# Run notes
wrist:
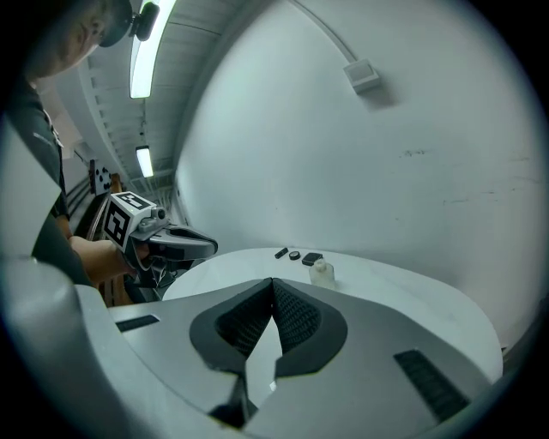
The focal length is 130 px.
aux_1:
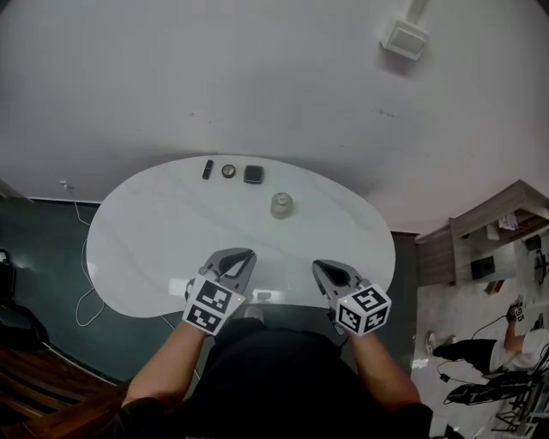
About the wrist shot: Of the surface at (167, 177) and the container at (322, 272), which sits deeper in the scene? surface at (167, 177)
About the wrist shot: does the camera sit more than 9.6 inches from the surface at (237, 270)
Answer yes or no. yes
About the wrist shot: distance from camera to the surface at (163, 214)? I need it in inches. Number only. 7.8
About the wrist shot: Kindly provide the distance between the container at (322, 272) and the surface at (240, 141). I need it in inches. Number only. 31.1
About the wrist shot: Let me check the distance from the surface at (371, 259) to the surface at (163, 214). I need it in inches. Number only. 24.9
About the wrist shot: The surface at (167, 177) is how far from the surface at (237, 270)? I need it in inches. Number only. 153.1
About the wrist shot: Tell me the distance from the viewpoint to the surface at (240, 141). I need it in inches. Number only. 27.5
